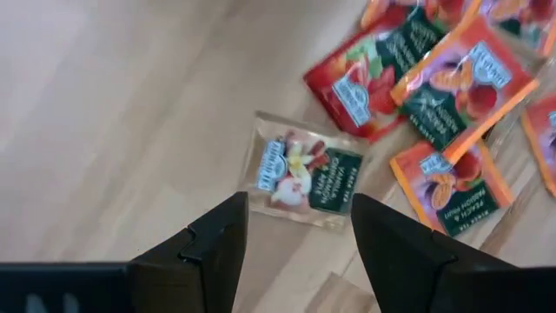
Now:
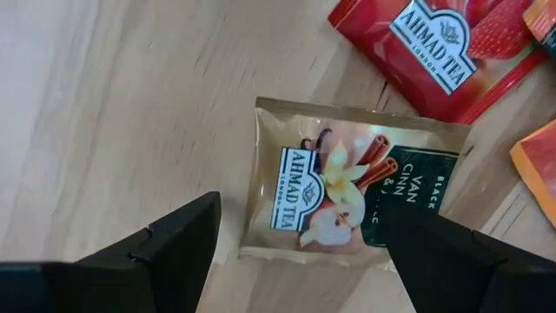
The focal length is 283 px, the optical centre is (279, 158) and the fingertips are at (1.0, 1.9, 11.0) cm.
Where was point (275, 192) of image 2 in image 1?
[260, 165]
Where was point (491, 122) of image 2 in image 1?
[381, 146]
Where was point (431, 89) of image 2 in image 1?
[349, 122]
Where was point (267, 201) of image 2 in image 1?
[255, 170]
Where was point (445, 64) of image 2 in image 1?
[356, 111]
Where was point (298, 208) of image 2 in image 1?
[272, 176]
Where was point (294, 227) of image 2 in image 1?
[268, 188]
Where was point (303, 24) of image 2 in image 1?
[290, 78]
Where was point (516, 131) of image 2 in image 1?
[393, 152]
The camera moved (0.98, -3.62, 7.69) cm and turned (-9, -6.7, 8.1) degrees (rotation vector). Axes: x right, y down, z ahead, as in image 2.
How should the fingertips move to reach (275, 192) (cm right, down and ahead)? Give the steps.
Match in image 1: (260, 165)
Lens distortion: small
Corrected for the turn = (260, 165) rotated by (9, 6.7, -8.1) degrees = (291, 121)
Disparity in y = 121 − 192 = -71 px
Pixels from centre = 121 − 158 = -37 px
Depth = (focal length × move down − pixels from centre × move ahead) / disparity = (283 × (-3.62) − (-37) × 7.69) / (-71) = (-1024.46 − (-284.53)) / (-71) = -739.93 / (-71) = 10.4 cm
Right of the camera = (x − centre x) × depth / focal length = (275 − 279) × 10.4 / 283 = -0.1 cm
Down from the camera = (y − centre y) × depth / focal length = (192 − 158) × 10.4 / 283 = 1.2 cm
From the fingertips = (right, down, depth) − fingertips = (-0.1, 1.2, 10.4) − (1.0, 1.9, 11.0) = (-1.1, -0.7, -0.6) cm
Between the fingers? yes
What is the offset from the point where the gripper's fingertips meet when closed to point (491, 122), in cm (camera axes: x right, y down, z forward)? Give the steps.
Match in image 1: (381, 146)
Lens distortion: small
Corrected for the turn = (381, 146) rotated by (9, 6.7, -8.1) degrees = (417, 81)
Disparity in x = 417 − 491 = -74 px
Pixels from centre = 417 − 279 = 138 px
Depth = (focal length × move right − pixels from centre × move ahead) / disparity = (283 × 0.98 − 138 × 7.69) / (-74) = (277.34 − 1061.22) / (-74) = -783.88 / (-74) = 10.6 cm
Right of the camera ≈ 8.1 cm
Down from the camera ≈ -1.4 cm
From the fingertips = (right, down, depth) − fingertips = (8.1, -1.4, 10.6) − (1.0, 1.9, 11.0) = (7.1, -3.3, -0.4) cm
Between the fingers? no
